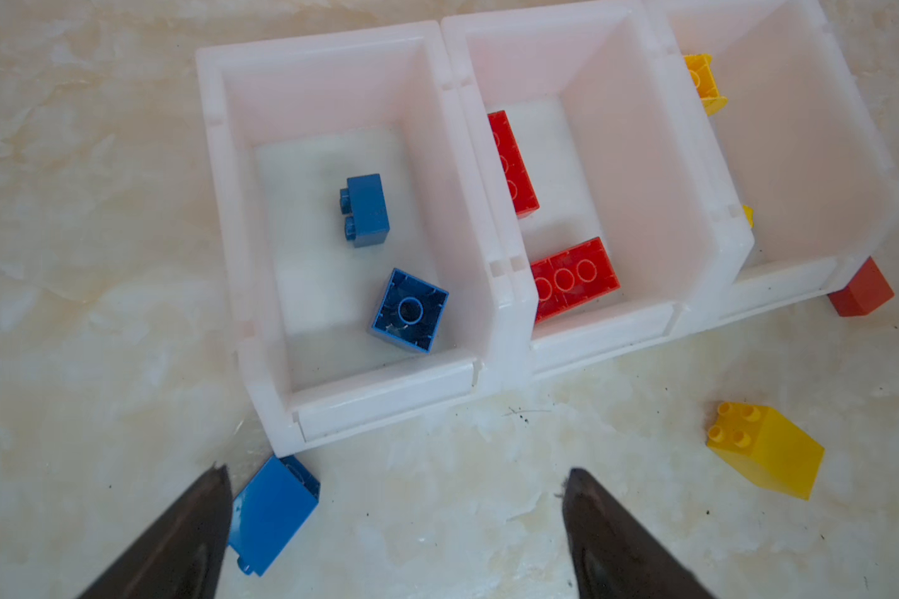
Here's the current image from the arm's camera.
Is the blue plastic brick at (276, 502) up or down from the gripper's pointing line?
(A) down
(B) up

(A) down

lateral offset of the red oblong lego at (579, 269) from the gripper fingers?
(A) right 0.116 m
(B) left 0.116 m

(A) right 0.116 m

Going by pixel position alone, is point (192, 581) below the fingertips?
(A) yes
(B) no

(A) yes

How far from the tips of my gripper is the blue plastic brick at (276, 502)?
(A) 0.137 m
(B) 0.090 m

(A) 0.137 m

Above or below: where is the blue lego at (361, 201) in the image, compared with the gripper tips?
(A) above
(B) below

(A) above

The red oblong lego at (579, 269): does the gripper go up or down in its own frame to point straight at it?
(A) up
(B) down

(B) down

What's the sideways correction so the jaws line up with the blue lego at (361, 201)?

left 0.017 m

